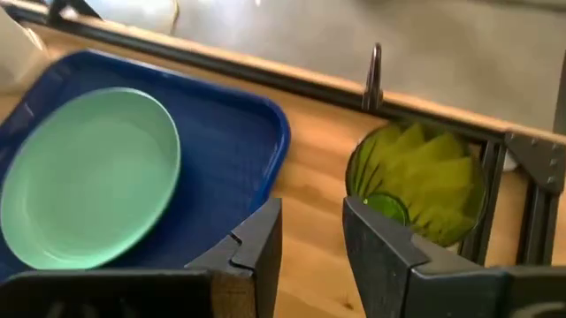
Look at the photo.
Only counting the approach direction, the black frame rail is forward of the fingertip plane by 20 cm.
